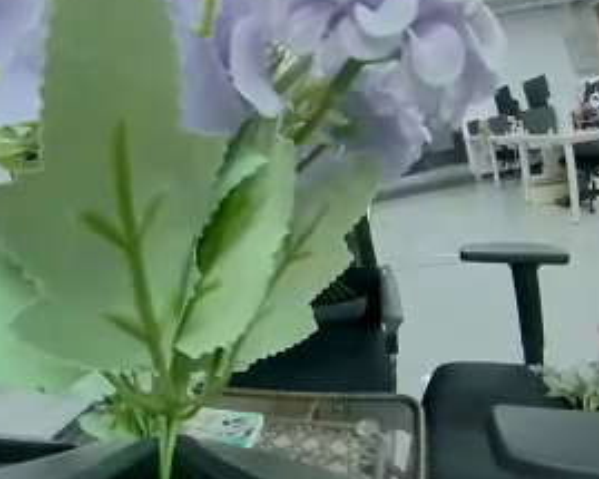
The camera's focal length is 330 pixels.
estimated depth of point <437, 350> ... 1.788 metres
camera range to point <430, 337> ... 1.920 metres
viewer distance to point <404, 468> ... 0.383 metres
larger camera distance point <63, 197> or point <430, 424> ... Point <430, 424>
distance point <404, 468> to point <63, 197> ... 0.474 metres
